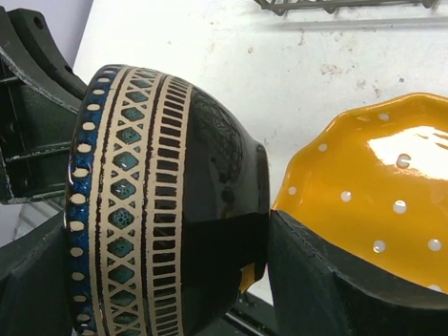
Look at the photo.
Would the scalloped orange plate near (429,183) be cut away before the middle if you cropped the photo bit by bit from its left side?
no
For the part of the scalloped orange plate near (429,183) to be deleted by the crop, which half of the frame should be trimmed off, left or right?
right
